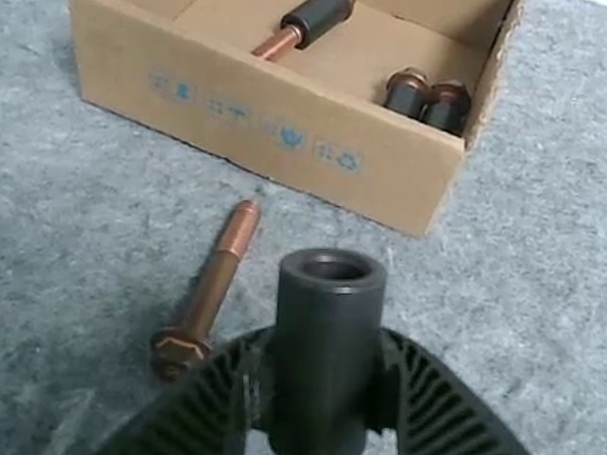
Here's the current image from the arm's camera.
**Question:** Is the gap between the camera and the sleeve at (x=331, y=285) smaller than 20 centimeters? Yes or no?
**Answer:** Yes

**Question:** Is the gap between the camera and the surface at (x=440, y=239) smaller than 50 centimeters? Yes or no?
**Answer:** Yes

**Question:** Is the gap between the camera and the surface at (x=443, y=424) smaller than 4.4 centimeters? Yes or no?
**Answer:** No

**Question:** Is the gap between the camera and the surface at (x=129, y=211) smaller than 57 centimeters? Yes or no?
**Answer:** Yes

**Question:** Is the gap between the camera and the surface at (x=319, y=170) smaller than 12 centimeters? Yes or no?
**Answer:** No

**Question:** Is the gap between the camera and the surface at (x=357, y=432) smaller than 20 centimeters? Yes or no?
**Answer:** Yes

